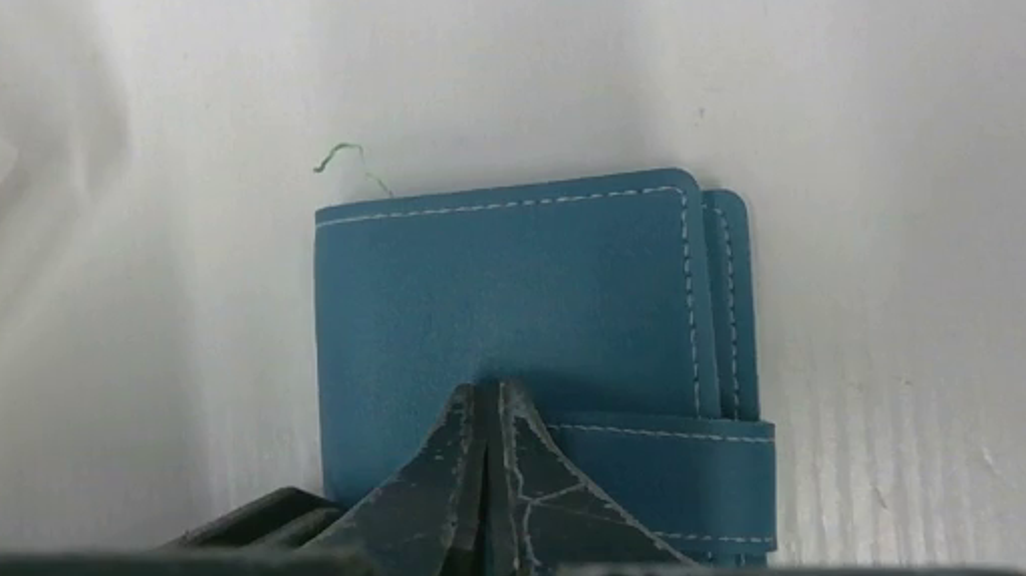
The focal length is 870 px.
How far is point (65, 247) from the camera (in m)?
0.176
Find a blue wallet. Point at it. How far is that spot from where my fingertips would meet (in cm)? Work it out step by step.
Where the fingertips would meet: pixel (486, 396), depth ≈ 15.0 cm
Blue wallet: pixel (567, 285), depth ≈ 14.4 cm
Ahead = object depth − fingertip depth = 14.4 − 15.0 = -0.6 cm
Right of the fingertips ≈ 1.3 cm
Down from the fingertips ≈ -1.9 cm
Distance = √(ahead² + right² + down²) = √((-0.6)² + 1.3² + (-1.9)²) = 2.4 cm
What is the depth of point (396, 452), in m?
0.152
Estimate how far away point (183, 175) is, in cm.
17.2
